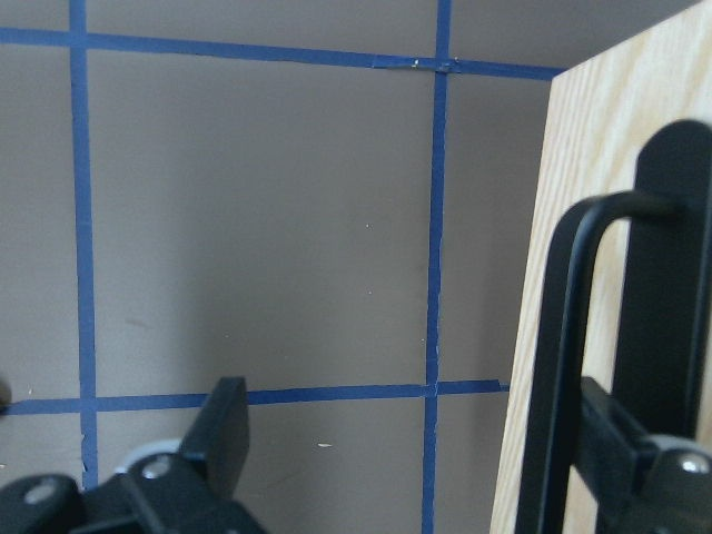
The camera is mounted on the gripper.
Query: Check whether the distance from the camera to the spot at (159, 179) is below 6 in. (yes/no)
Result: No.
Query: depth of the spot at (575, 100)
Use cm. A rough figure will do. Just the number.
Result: 22
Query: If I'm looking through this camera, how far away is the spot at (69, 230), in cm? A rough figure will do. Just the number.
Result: 34
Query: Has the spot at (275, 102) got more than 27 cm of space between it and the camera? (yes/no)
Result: Yes.
